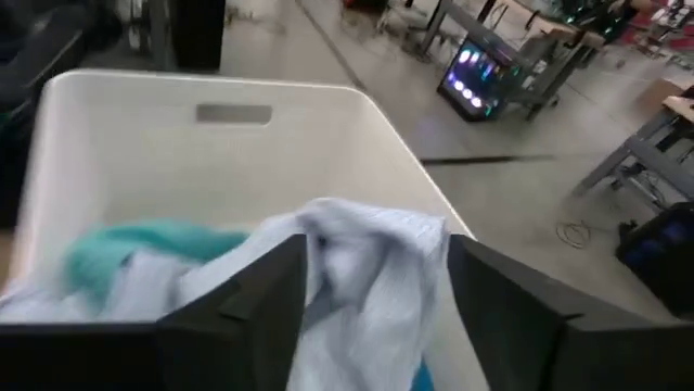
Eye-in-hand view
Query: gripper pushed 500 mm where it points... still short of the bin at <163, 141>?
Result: no
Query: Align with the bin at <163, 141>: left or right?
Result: left
